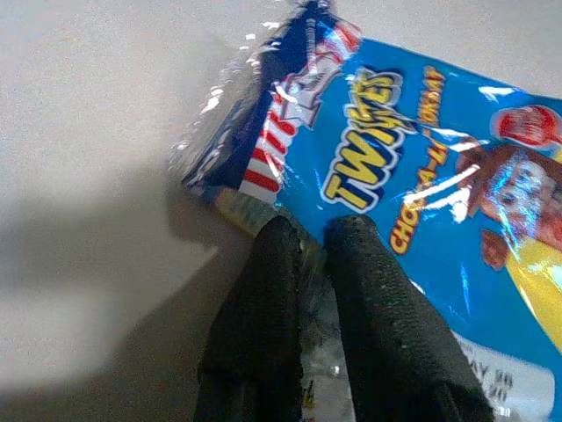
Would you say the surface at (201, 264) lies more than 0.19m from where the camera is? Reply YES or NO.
NO

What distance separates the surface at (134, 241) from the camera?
The surface at (134, 241) sits about 0.093m away.

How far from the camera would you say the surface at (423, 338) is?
Approximately 0.061m.

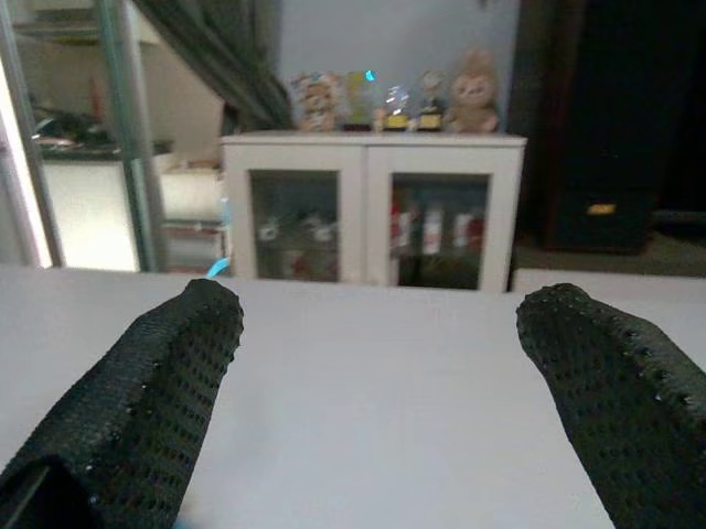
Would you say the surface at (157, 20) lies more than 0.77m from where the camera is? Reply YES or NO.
YES

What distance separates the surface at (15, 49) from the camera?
The surface at (15, 49) sits about 1.203m away.

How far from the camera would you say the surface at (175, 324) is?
Approximately 0.076m.

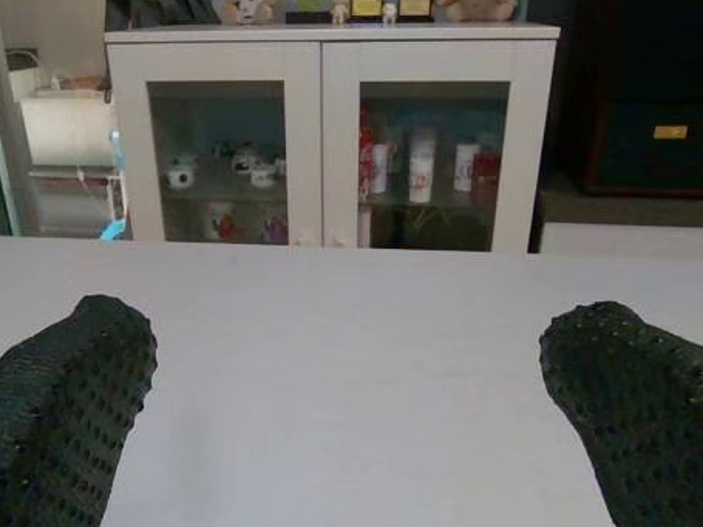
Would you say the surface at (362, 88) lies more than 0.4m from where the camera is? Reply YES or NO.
YES

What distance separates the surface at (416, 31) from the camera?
The surface at (416, 31) sits about 0.916m away.

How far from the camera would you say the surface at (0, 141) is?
Approximately 1.227m.

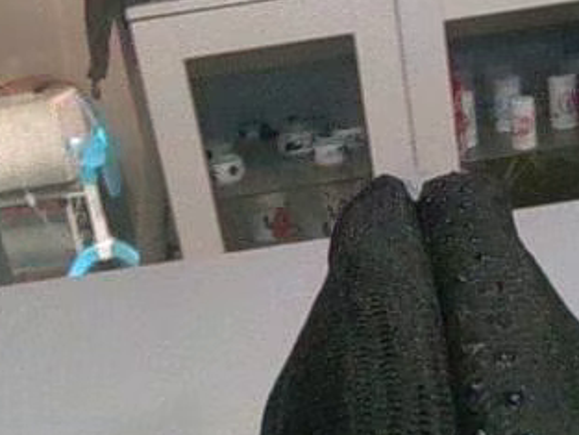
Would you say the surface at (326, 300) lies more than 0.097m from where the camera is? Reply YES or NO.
NO

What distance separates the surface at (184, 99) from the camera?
The surface at (184, 99) sits about 0.958m away.

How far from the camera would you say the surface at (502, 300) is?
Approximately 0.068m.

